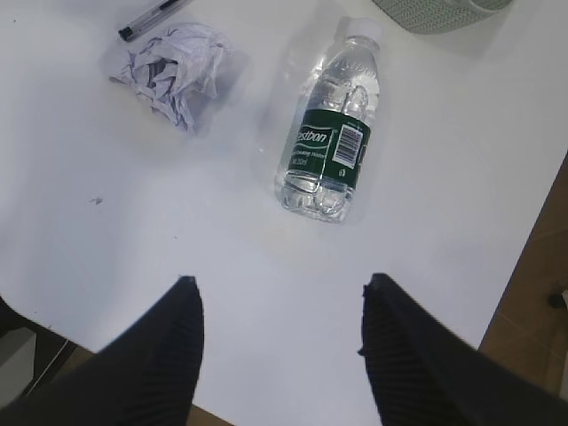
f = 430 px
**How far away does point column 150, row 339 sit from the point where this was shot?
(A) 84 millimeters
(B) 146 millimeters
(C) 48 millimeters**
A

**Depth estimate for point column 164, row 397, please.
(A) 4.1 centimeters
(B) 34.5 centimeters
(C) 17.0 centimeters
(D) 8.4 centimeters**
D

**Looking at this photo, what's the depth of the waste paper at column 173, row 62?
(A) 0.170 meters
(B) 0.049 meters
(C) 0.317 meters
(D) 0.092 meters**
C

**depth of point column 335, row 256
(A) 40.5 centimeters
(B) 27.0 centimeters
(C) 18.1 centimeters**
A

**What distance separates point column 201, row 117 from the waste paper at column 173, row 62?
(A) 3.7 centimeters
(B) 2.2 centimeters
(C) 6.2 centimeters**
C

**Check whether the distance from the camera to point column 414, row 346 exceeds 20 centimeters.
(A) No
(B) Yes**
A

